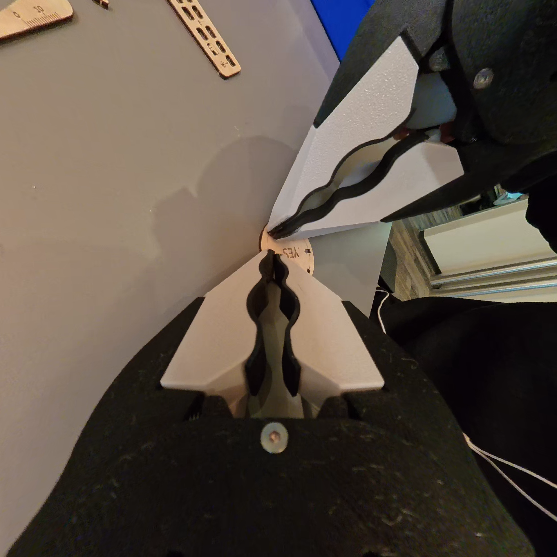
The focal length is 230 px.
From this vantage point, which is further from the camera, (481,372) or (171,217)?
(481,372)

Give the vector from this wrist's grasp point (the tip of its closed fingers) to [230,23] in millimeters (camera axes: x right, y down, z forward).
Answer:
(-36, -178, 23)

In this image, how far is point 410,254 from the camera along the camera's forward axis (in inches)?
98.89

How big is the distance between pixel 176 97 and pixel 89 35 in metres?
0.039

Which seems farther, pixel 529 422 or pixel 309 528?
pixel 529 422

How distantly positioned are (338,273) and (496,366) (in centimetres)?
14.3

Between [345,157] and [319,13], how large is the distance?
321mm

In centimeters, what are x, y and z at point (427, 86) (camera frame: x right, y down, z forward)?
(6.7, -8.6, 10.5)

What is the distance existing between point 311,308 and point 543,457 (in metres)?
0.190

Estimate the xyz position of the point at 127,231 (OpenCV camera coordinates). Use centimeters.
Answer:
(-6.6, -2.1, 10.2)

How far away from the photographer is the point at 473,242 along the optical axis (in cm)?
247.6

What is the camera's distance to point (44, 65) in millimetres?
94

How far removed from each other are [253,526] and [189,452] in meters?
0.017

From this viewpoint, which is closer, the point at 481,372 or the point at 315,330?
the point at 315,330

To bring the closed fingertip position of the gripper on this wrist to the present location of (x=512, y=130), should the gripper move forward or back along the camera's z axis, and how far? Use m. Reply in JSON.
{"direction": "back", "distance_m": 0.060}

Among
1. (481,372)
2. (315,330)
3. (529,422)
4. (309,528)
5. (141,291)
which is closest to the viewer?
(309,528)

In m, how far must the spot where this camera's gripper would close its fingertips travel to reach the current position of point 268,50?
0.191

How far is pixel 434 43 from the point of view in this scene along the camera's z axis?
89 mm

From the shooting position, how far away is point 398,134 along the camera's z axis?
0.492ft

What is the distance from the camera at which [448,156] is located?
10.5 cm

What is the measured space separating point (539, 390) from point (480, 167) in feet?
0.557

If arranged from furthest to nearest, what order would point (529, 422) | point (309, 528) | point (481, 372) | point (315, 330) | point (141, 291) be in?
point (481, 372), point (529, 422), point (141, 291), point (315, 330), point (309, 528)

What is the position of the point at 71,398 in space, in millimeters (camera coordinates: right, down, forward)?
(-72, 42, 81)

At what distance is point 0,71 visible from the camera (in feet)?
0.277

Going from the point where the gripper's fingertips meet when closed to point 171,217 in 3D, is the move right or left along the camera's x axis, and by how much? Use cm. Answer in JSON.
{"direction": "left", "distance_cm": 5.4}

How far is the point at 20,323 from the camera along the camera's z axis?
0.250 feet

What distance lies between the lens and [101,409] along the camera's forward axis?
5.9 cm
